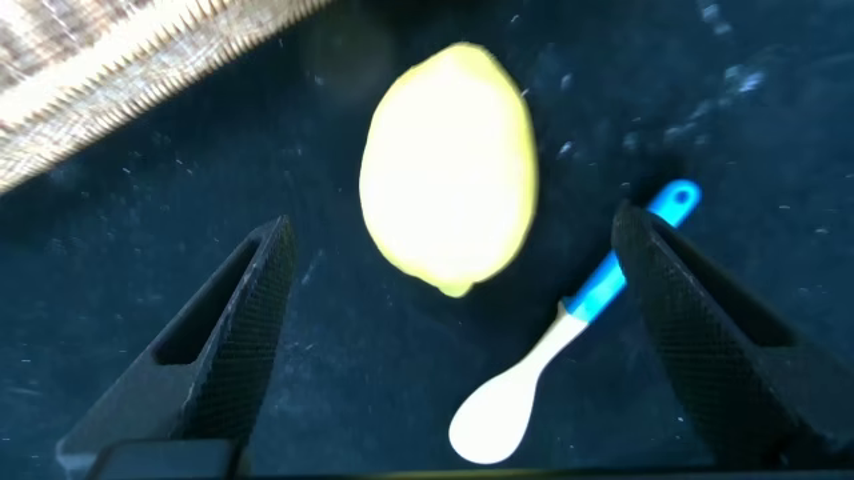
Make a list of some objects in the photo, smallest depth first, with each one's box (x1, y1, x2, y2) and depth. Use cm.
beige woven mat: [0, 0, 328, 193]; 11.4 cm
yellow lemon: [359, 43, 538, 297]; 13.8 cm
blue and white spoon: [448, 180, 702, 464]; 23.4 cm

